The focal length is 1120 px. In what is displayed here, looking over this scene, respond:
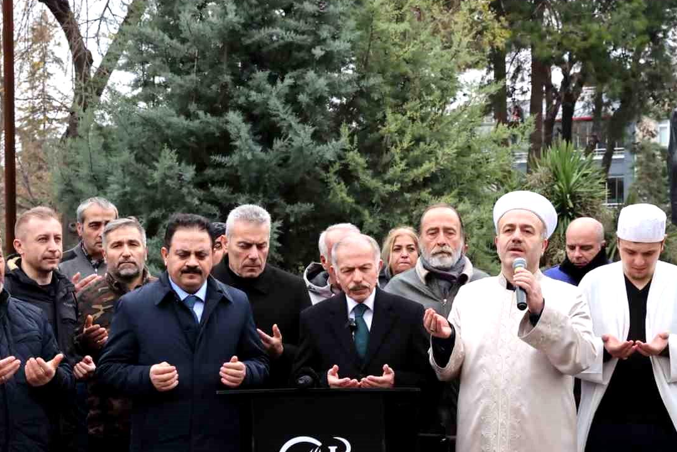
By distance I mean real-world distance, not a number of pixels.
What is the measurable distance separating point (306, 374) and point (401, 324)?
0.56 m

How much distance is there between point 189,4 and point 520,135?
4404 millimetres

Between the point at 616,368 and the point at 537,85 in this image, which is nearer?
the point at 616,368

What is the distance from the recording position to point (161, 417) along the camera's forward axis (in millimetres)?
5137

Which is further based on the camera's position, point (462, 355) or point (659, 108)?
point (659, 108)

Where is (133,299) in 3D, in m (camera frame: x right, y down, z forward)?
(-0.98, 0.35, 5.35)

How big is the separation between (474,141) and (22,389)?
295 inches

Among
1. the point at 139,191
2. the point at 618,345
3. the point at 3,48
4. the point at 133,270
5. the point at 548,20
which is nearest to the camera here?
the point at 618,345

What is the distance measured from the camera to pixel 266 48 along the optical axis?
1074 cm

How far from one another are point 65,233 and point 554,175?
6.67 meters

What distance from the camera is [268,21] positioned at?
35.4ft

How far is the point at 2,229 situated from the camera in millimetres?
25491

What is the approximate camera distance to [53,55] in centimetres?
1710

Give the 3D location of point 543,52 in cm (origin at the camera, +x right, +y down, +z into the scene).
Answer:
(522, -442, 2868)

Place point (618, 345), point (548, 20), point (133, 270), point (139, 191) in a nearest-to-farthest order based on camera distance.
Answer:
point (618, 345) < point (133, 270) < point (139, 191) < point (548, 20)

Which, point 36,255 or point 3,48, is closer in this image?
point 36,255

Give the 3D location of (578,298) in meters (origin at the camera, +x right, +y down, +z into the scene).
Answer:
(1.15, 0.35, 5.34)

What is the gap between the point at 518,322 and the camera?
17.8 ft

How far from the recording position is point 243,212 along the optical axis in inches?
244

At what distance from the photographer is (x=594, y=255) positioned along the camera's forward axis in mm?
7081

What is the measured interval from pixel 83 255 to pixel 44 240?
107cm

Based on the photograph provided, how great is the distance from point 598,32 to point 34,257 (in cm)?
2467

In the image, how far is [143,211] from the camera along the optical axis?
1070 centimetres
